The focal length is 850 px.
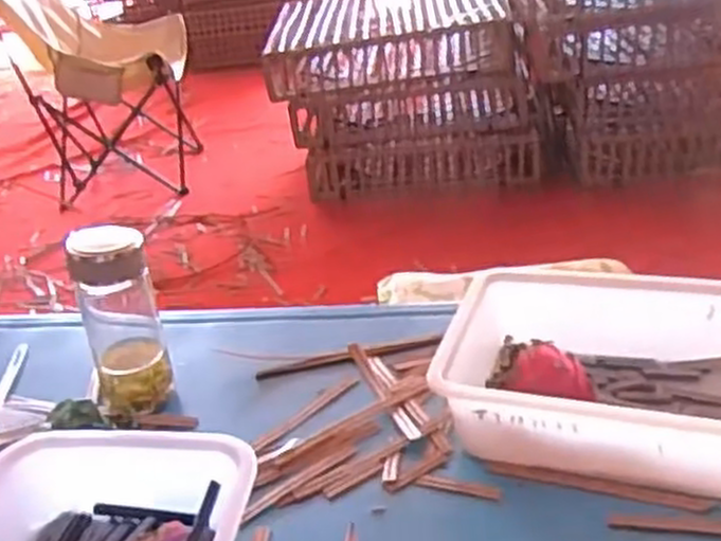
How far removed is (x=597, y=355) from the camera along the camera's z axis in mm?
768

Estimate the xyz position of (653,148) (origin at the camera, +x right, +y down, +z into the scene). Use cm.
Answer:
(70.8, -29.7, 212.0)

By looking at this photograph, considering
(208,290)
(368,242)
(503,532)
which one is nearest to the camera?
(503,532)

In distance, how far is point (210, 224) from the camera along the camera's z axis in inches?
81.44

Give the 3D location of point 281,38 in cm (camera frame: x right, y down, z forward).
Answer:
(-19.4, -56.8, 205.0)

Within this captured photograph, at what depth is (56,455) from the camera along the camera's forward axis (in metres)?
0.622

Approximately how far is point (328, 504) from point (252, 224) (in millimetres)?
1475

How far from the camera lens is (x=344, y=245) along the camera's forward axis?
2.007 metres

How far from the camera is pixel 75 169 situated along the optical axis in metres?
2.256

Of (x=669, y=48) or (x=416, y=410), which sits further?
(x=669, y=48)

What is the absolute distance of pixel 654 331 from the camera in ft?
2.467

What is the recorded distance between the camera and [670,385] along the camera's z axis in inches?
28.62

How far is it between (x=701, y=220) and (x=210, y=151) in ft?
4.506

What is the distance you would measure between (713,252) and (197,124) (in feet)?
4.992

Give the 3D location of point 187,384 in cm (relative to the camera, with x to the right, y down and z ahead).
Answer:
(-16.1, 10.6, 78.3)

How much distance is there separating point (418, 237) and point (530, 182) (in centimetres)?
32.2

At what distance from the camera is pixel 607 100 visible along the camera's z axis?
6.830 feet

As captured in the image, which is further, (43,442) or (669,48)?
(669,48)

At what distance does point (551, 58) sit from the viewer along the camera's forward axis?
201.7cm

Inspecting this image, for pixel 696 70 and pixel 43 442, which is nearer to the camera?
pixel 43 442

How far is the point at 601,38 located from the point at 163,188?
1.145 meters

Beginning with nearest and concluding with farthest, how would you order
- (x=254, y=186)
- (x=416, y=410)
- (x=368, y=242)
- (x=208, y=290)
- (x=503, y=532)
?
(x=503, y=532)
(x=416, y=410)
(x=208, y=290)
(x=368, y=242)
(x=254, y=186)

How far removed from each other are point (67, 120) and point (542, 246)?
4.248 ft
